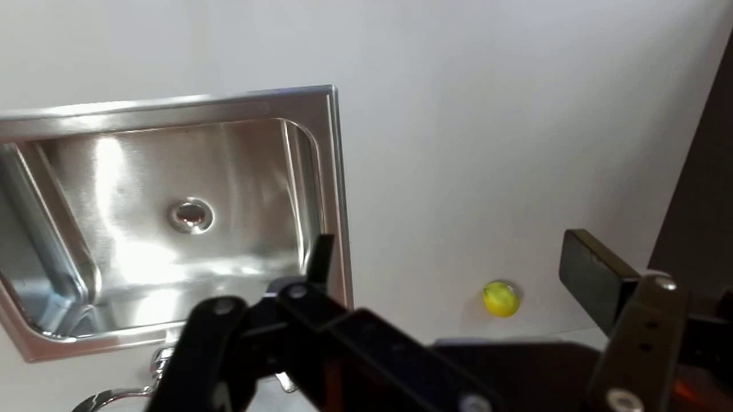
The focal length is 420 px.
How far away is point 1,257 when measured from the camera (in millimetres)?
545

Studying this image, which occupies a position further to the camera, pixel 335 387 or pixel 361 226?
pixel 361 226

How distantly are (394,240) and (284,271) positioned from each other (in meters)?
0.175

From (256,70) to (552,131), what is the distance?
0.384 m

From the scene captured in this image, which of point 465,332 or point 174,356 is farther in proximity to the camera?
point 465,332

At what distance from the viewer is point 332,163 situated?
0.533 m

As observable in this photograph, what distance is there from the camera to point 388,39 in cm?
47.5

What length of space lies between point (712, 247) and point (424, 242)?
1.332 feet

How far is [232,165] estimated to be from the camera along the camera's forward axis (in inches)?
22.19

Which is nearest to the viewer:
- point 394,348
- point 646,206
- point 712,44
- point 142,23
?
point 394,348

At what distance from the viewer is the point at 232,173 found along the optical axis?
0.570 metres

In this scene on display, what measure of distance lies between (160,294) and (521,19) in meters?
0.625

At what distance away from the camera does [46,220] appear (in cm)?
60.0

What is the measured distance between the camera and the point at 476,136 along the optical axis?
547 mm

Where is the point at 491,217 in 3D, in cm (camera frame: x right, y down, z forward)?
(17.8, 1.4, 61.3)

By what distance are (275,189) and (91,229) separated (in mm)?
284

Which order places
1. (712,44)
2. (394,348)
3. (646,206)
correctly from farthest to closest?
(646,206), (712,44), (394,348)

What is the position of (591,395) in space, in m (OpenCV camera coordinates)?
(0.038, 0.033, 0.073)

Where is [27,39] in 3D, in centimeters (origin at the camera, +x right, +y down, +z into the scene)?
(-34.4, -16.9, 42.3)

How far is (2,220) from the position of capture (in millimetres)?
546

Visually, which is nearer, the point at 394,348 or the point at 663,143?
the point at 394,348

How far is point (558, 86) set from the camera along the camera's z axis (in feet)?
1.739

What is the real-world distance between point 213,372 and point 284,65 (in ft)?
1.430
